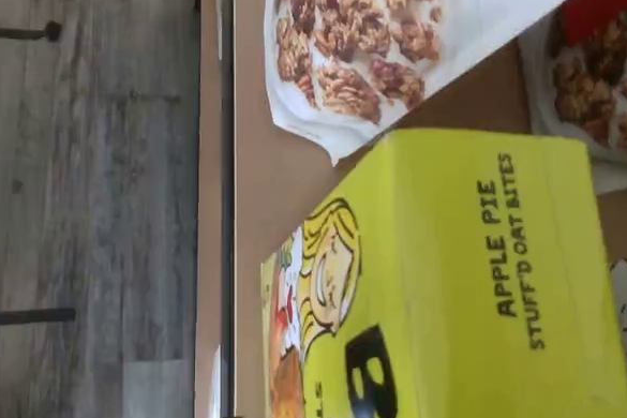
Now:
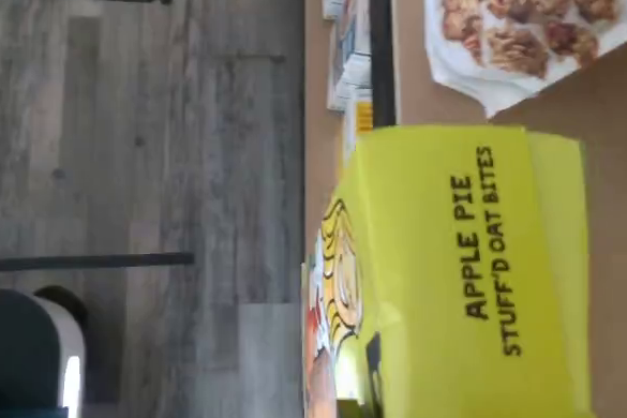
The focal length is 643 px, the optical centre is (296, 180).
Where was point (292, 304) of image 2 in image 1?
[183, 360]
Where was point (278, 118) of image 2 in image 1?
[172, 161]
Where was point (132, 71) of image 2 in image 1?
[12, 110]
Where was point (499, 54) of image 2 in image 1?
[332, 96]
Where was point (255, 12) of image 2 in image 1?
[150, 51]
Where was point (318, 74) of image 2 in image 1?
[214, 116]
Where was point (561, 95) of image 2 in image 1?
hidden
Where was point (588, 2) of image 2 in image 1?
[408, 39]
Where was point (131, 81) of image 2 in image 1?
[11, 121]
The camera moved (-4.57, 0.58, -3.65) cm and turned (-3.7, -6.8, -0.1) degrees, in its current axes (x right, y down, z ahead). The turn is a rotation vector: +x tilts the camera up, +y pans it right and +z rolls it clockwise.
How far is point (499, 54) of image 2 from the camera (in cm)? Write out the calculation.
Same point in image 1: (332, 96)
Lens distortion: small
With the camera's turn undone = (332, 96) rotated by (3.7, 6.8, 0.1) degrees = (410, 52)
Parallax in x = 410 - 499 = -89 px
Pixels from centre = 410 - 296 = 114 px
Depth = (focal length * move right - pixels from centre * move ahead) / parallax = (643 * (-4.57) - 114 * (-3.65)) / (-89) = (-2938.51 - (-416.1)) / (-89) = -2522.41 / (-89) = 28.3 cm
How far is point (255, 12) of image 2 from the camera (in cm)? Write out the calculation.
Same point in image 1: (150, 51)
Lens distortion: small
With the camera's turn undone = (150, 51) rotated by (3.7, 6.8, 0.1) degrees = (227, 10)
Parallax in x = 227 - 255 = -28 px
Pixels from centre = 227 - 296 = -69 px
Depth = (focal length * move right - pixels from centre * move ahead) / parallax = (643 * (-4.57) - (-69) * (-3.65)) / (-28) = (-2938.51 - 251.85) / (-28) = -3190.36 / (-28) = 113.9 cm
